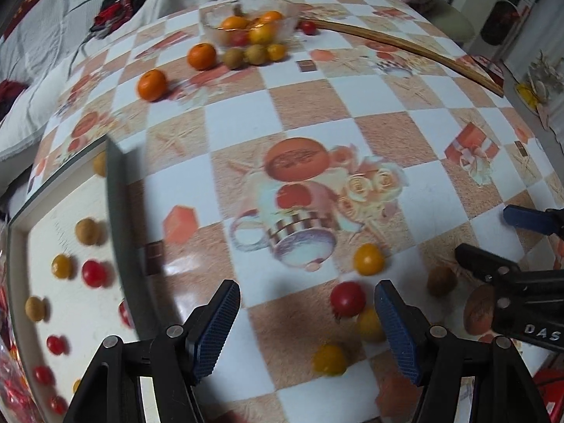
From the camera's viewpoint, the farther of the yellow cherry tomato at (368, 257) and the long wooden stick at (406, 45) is the long wooden stick.
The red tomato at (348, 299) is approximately 21 mm in width.
